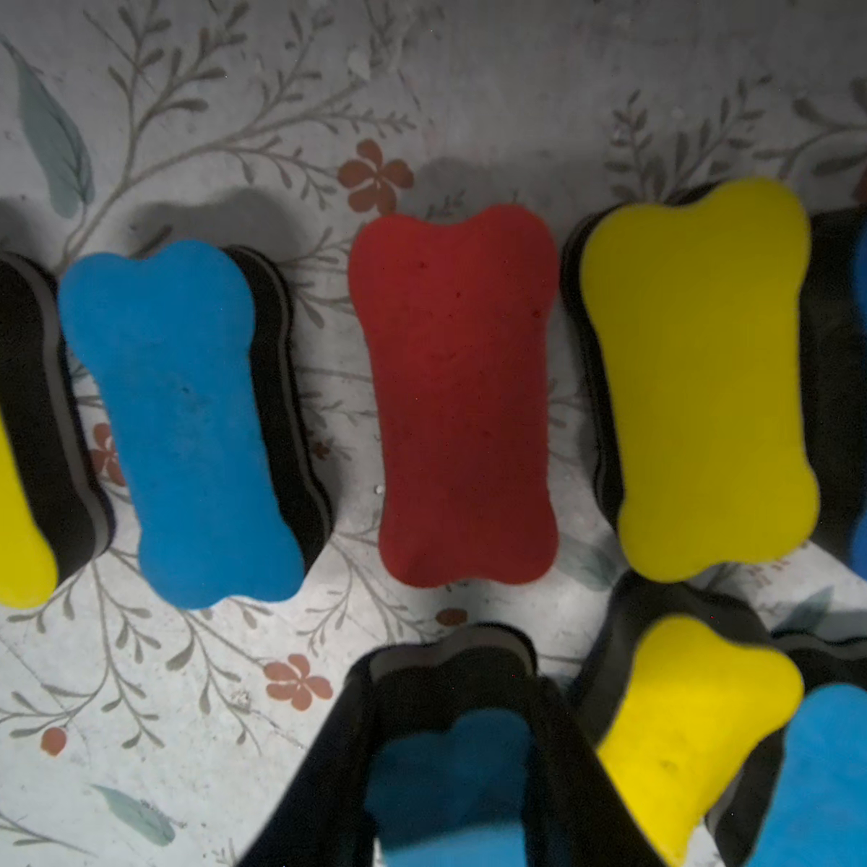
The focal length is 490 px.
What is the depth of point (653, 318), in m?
0.088
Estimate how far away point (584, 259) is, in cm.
8.6
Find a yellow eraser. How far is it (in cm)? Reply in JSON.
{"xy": [691, 275], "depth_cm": 8.6}
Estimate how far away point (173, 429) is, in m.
0.097
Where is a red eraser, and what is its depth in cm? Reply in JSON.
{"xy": [451, 290], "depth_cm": 8.7}
